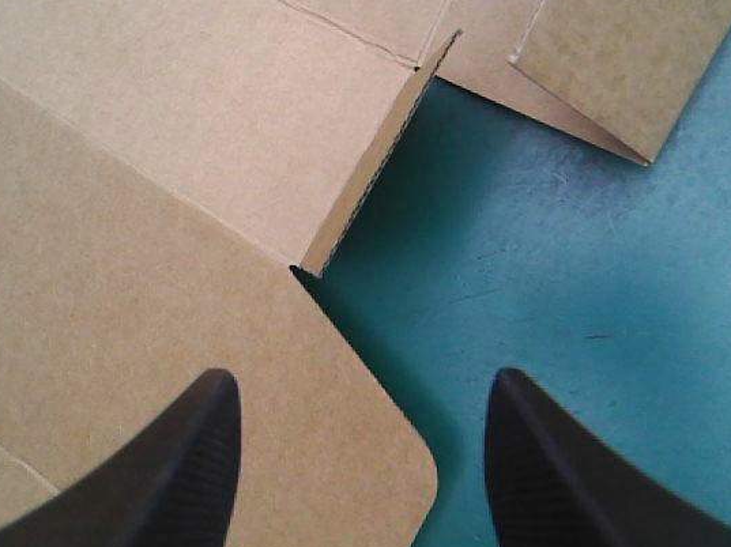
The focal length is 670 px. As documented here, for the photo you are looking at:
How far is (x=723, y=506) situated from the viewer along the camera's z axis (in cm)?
24.3

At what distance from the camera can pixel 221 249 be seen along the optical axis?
302mm

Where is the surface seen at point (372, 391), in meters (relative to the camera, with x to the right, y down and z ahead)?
(0.003, 0.047, 0.274)

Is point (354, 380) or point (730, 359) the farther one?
point (354, 380)

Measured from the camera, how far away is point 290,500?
0.295m

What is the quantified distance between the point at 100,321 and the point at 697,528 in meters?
0.310

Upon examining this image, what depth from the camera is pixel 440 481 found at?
279 mm

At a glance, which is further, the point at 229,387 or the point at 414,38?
the point at 414,38

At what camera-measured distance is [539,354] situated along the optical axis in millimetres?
265

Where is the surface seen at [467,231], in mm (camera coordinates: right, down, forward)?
(42, -17, 275)

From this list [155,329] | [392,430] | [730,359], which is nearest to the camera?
[730,359]

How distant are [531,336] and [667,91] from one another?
0.102m

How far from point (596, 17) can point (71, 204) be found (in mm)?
267

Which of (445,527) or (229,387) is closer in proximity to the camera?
(229,387)

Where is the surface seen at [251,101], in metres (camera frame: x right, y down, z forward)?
(-0.052, -0.079, 0.304)

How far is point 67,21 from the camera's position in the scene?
1.124ft

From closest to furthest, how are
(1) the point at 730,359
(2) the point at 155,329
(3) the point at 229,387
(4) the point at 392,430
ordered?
(3) the point at 229,387, (1) the point at 730,359, (4) the point at 392,430, (2) the point at 155,329

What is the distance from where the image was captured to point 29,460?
0.360 m

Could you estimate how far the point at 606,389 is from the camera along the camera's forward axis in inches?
10.09

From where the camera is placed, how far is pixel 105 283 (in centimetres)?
33.1

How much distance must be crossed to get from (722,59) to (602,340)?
0.110 m

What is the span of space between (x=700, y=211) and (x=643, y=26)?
85 millimetres

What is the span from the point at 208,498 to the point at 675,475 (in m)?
0.201
